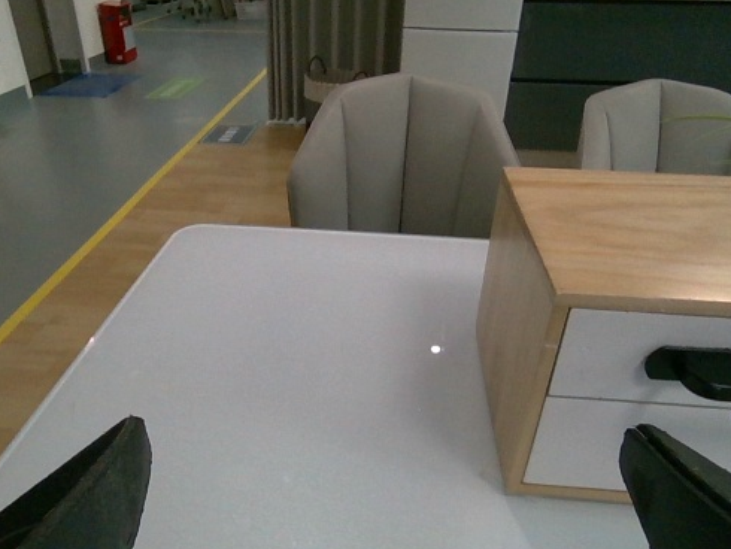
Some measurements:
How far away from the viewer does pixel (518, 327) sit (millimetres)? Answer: 511 mm
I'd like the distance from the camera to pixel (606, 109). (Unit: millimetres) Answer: 1231 mm
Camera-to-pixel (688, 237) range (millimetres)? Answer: 492 mm
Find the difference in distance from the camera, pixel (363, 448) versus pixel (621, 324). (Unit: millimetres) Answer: 149 mm
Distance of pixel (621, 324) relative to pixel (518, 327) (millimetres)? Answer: 106 mm
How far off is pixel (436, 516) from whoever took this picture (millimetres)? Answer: 494 mm
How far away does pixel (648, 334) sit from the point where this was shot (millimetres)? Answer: 419 mm
